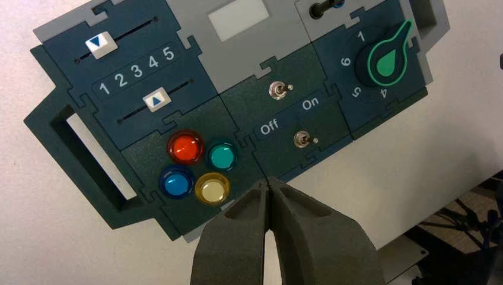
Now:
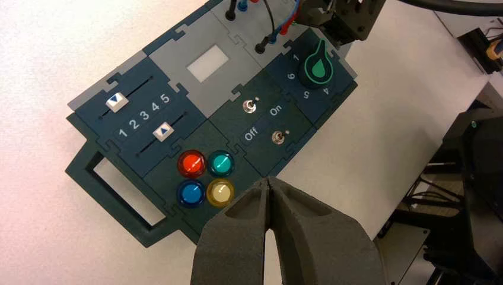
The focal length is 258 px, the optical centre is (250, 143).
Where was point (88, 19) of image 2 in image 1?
out of view
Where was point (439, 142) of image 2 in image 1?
[487, 176]
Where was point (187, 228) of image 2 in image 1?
[164, 219]
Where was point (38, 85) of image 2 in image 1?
out of view
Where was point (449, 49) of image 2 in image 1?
out of view
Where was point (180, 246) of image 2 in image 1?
hidden
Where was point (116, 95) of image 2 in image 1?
[99, 36]
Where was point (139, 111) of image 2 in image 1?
[131, 64]
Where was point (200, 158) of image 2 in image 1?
[197, 143]
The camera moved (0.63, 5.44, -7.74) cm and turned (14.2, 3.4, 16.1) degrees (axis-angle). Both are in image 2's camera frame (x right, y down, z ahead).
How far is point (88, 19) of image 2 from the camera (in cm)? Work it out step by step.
Match in image 1: out of view, so can't triangulate
Depth by eye ≈ 36.0 cm
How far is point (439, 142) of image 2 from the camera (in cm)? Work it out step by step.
Match in image 1: (487, 176)
Lens distortion: small
Corrected for the turn = (487, 176) rotated by (-14.2, -3.4, -16.1) degrees = (475, 174)
Shift in x = 475 - 439 = 36 px
Pixels from centre = 475 - 250 = 225 px
Depth = (focal length · move right - pixels from centre · move ahead) / shift = (258 · 0.63 - 225 · (-7.74)) / 36 = (162.54 - (-1741.5)) / 36 = 1904.04 / 36 = 52.9 cm
